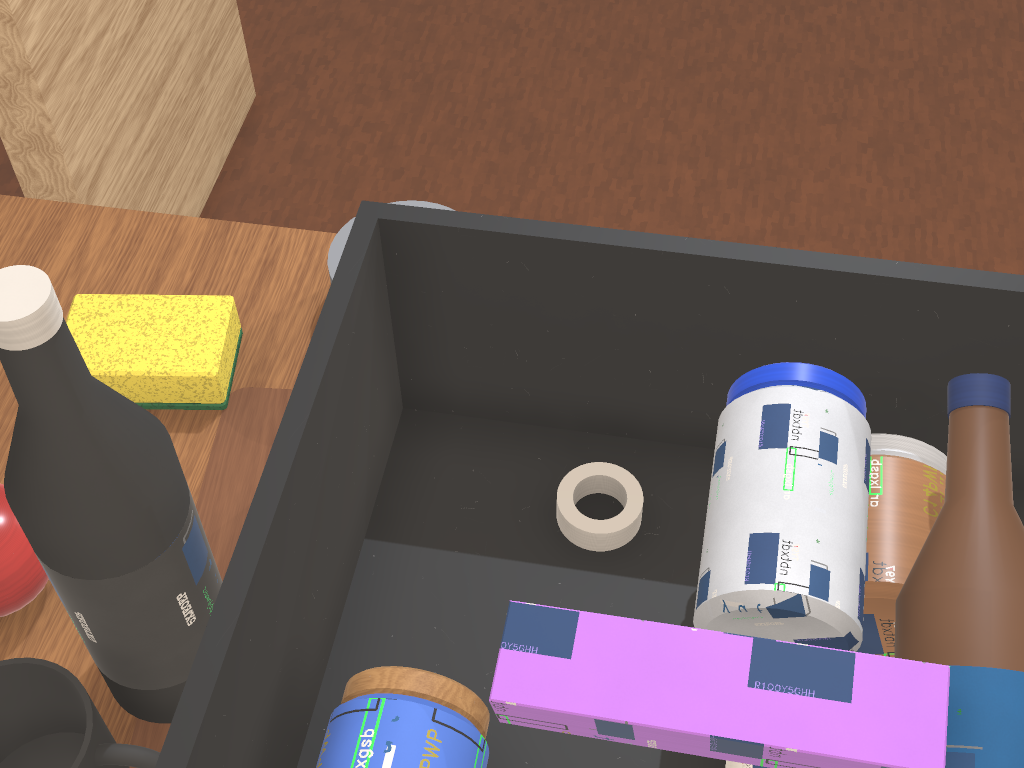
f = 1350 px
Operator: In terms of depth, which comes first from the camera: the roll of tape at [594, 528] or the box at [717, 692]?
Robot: the box
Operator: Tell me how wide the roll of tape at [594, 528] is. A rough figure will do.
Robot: 50 millimetres
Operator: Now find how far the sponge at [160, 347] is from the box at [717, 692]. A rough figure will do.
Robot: 445 millimetres
